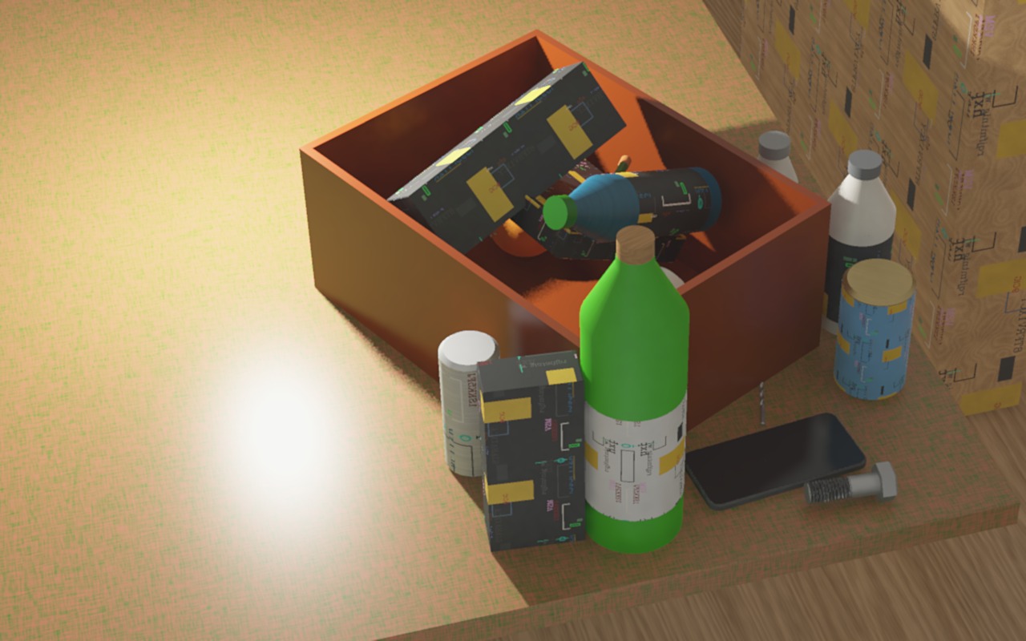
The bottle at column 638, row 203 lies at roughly 1.94 m from the camera.
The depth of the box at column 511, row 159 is 1.99 m.
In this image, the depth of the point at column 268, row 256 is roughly 2.18 m.
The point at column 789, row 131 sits 3.66 m from the camera.
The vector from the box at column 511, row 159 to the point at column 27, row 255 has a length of 0.54 m.
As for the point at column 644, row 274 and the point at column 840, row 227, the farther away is the point at column 840, row 227.
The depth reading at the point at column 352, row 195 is 1.99 m.
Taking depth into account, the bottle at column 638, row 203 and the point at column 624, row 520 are 0.30 m apart.
